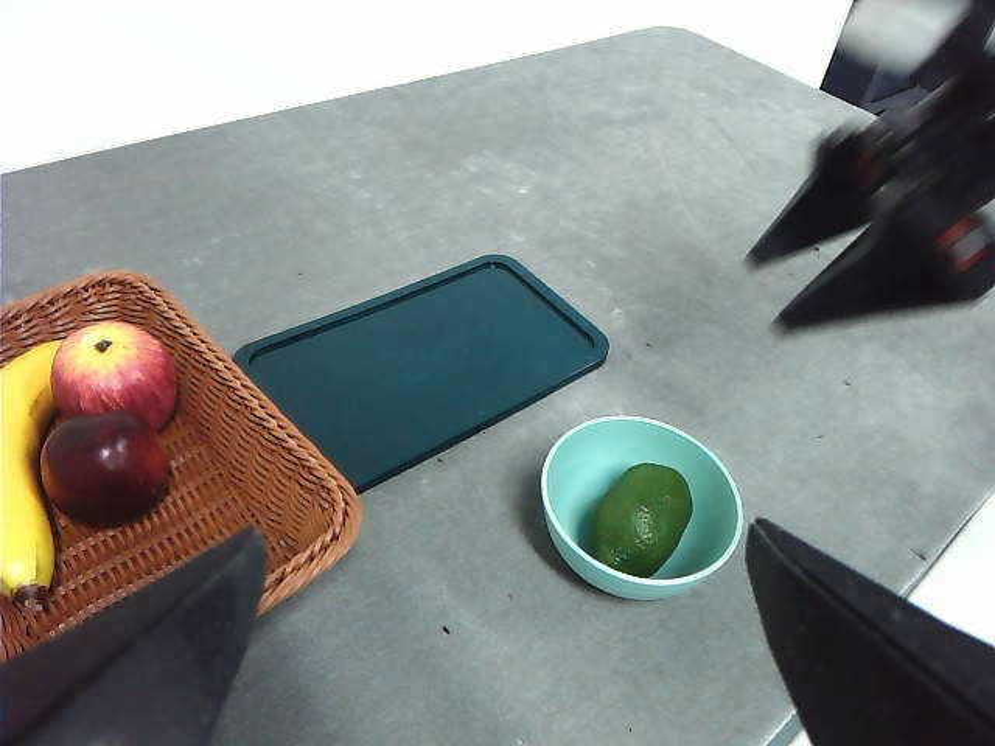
Direction to move the gripper sideways, away from the dark flat tray located at [422, 366]: right.
From the camera's view, relative to the banana, the dark flat tray located at [422, 366] is on the right.
Sliding the dark flat tray located at [422, 366] over to the banana would move it in the image in this vertical direction: down.
